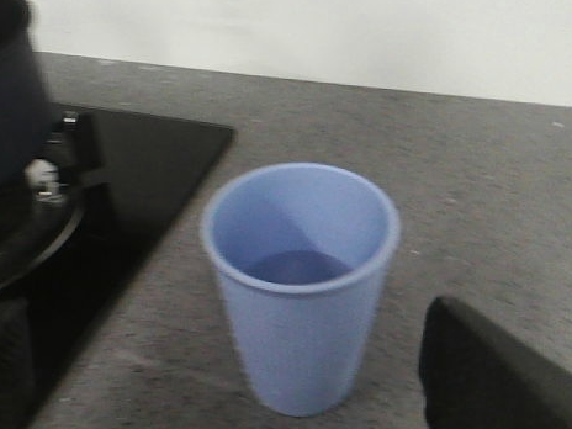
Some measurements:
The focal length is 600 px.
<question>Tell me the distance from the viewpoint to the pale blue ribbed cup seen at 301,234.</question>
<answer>It's 31.1 centimeters away.</answer>
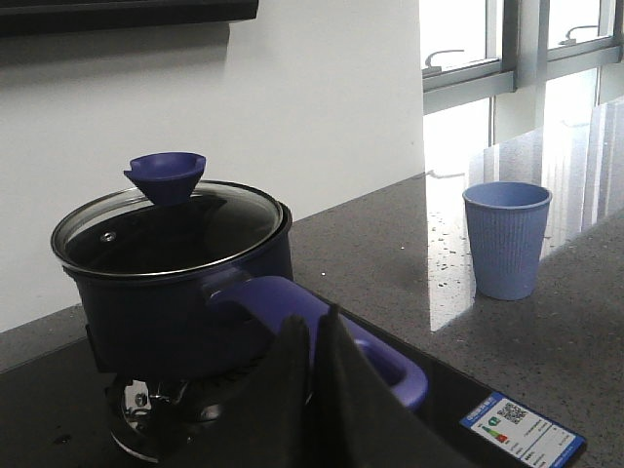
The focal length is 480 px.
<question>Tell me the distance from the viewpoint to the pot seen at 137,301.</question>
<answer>It's 30.0 centimeters away.</answer>
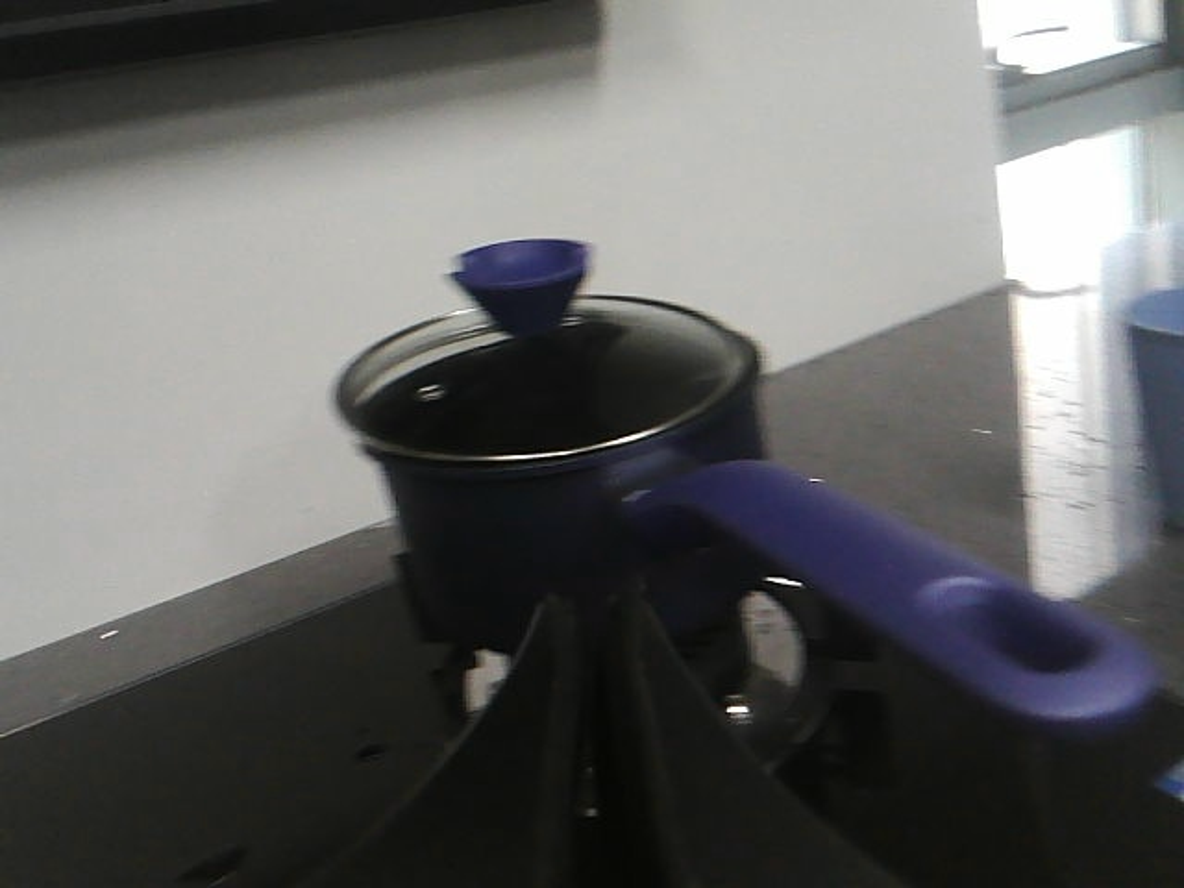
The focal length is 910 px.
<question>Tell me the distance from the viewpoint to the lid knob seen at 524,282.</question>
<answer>It's 32.8 centimeters away.</answer>
